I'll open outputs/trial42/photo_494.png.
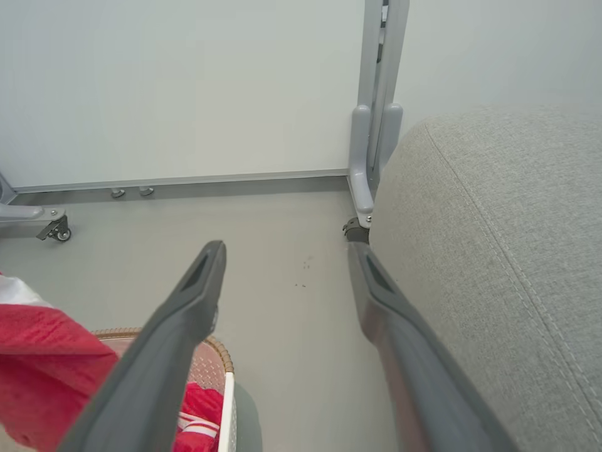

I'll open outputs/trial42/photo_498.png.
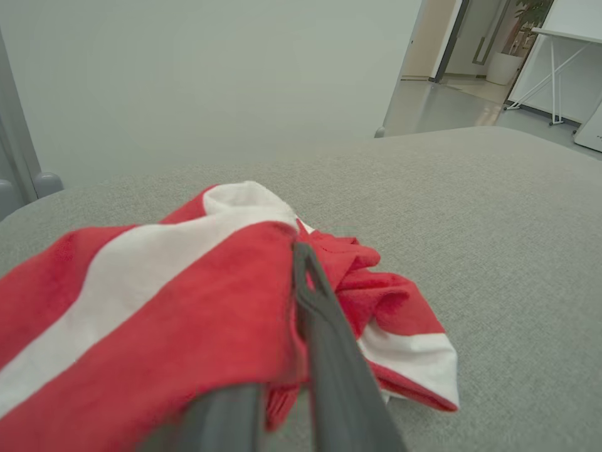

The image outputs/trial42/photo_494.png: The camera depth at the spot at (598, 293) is 19.1 cm.
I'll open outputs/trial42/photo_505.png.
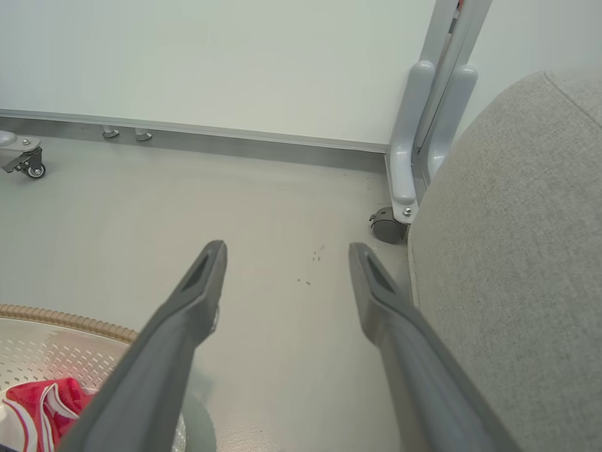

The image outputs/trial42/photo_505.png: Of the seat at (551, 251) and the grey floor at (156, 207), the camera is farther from the grey floor.
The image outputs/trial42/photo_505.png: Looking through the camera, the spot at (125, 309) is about 42.2 cm away.
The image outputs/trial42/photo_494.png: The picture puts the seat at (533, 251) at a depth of 22.5 cm.
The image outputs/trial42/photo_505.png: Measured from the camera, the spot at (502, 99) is 27.9 cm away.
